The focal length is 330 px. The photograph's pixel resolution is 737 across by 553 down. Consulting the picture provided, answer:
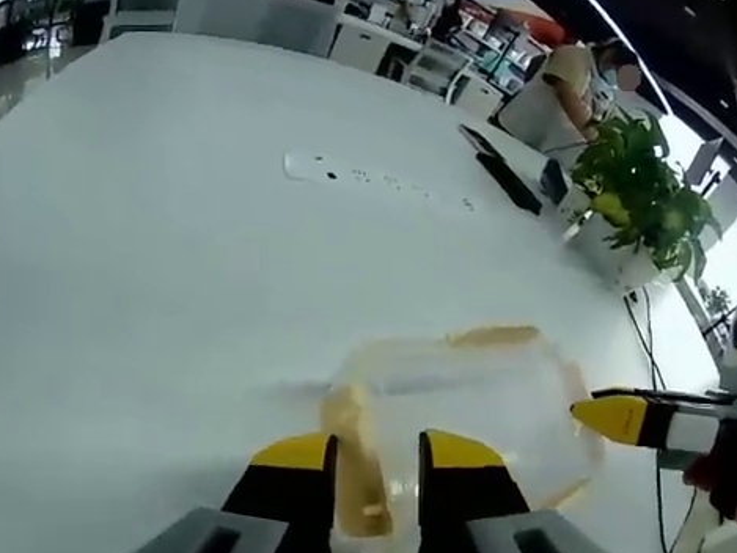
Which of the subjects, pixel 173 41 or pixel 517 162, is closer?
pixel 173 41

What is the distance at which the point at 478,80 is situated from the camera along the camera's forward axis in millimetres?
2631

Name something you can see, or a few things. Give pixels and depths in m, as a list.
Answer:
- potted plant [643, 194]: 0.432 m

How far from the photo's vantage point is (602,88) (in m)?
1.077

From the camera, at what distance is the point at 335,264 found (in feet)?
0.890

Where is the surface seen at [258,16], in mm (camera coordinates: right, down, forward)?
(-305, -706, 661)

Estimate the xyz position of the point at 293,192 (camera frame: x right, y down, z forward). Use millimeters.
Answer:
(-73, -81, 310)

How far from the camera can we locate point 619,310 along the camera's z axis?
51.1 centimetres

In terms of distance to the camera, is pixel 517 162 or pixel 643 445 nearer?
pixel 643 445

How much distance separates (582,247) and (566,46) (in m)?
1.233

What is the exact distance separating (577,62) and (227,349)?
5.473ft

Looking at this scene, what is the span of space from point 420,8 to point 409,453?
4.688 meters

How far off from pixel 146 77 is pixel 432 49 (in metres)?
2.811

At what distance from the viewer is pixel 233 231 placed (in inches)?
9.76

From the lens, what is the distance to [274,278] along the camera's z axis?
0.236 metres

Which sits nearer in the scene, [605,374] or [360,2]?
[605,374]

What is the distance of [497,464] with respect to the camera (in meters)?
0.081

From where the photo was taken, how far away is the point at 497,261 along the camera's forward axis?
390 millimetres
